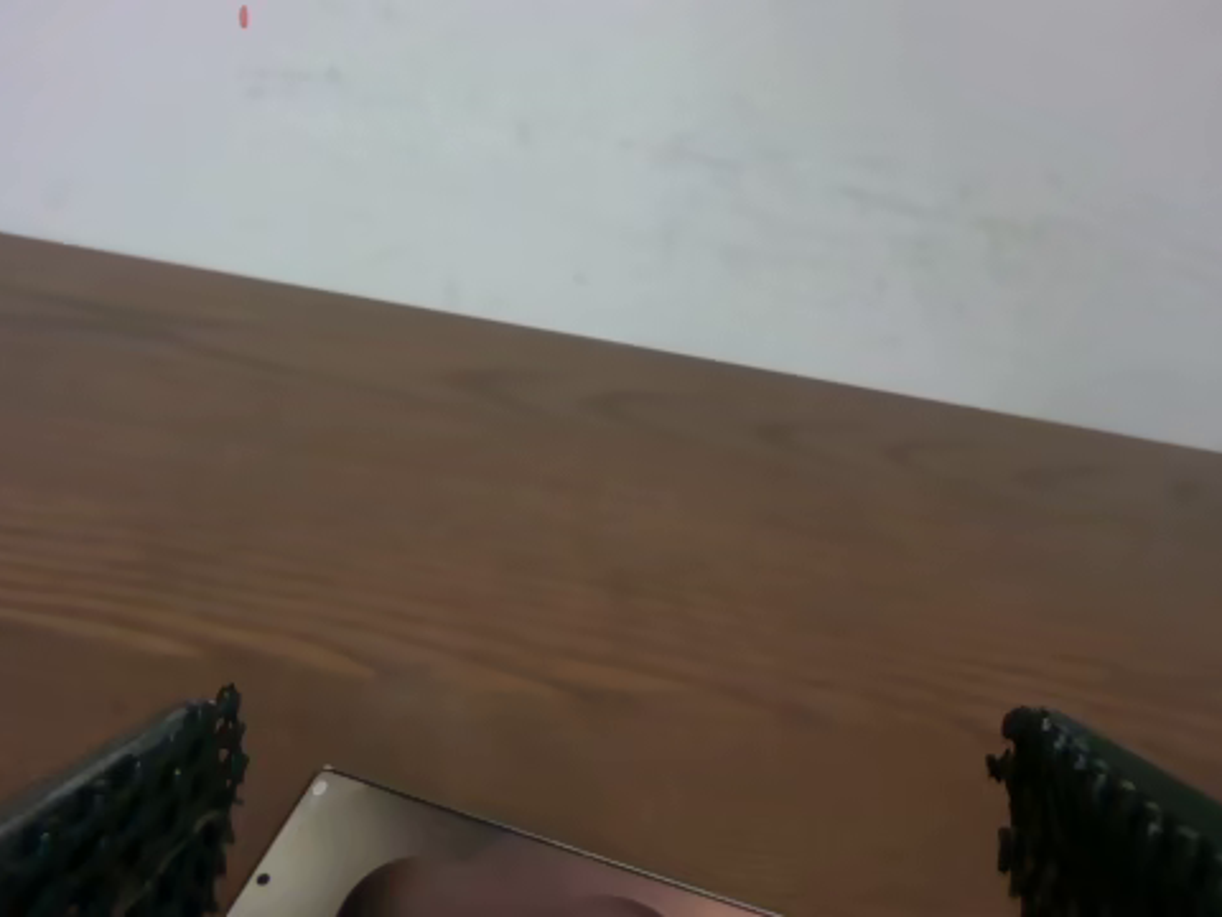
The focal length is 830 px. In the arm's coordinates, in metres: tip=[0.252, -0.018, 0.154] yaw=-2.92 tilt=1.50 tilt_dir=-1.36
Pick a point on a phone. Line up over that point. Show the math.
Phone: at (375, 854)
Spot straight below the gripper: below the image
Error right in the image ~ -0.044 m
Error up in the image ~ 0.084 m
Image right, in the arm's axes = (cos(yaw), sin(yaw)) = (cos(-2.92), sin(-2.92)) = (-0.976, -0.220)
Image up, in the arm's axes = (-sin(yaw), cos(yaw)) = (0.220, -0.976)
Move = error right * image right + error up * image up = -0.044 * (-0.976, -0.220) + 0.084 * (0.220, -0.976) = (0.061, -0.072) m
Goal = tip + move = (0.252, -0.018) + (0.061, -0.072) = (0.313, -0.090) m
Distance to move = sqrt(0.061**2 + (-0.072)**2) = 0.094 m
Lined up before the move (within 0.02 m)? 0.094 >= 0.02, so no
